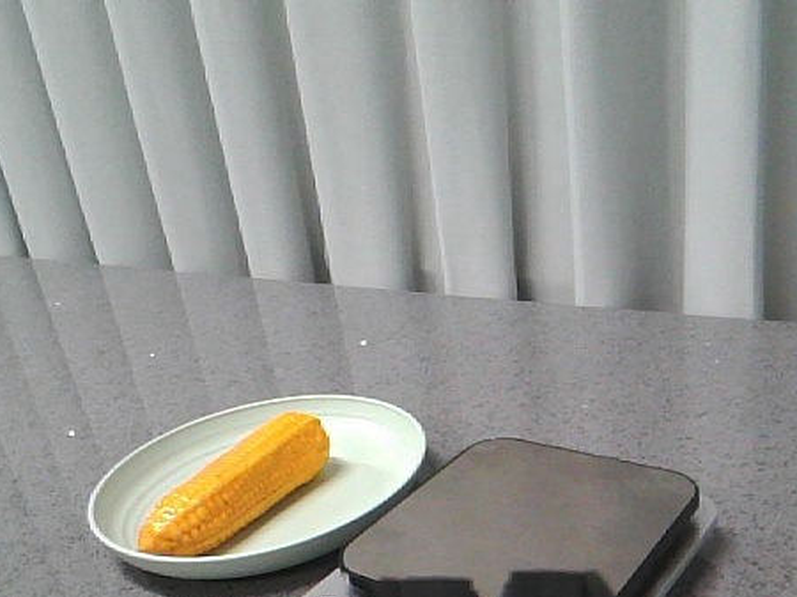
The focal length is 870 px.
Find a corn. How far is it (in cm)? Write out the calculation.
Pixel: (284, 452)
Opposite edges: (148, 552), (322, 426)
Size in the image = √((322 - 148)² + (552 - 426)²) = 215 px
True size ≈ 12.9 cm
Distance = focal length · true size / size in the image = 870 · 12.9 / 215 = 52.2 cm
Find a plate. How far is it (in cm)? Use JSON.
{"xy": [378, 443], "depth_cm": 57.6}
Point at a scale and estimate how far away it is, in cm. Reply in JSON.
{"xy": [516, 505], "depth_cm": 44.3}
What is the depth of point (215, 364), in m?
0.772
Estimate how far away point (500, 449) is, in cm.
49.8
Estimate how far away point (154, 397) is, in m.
0.713
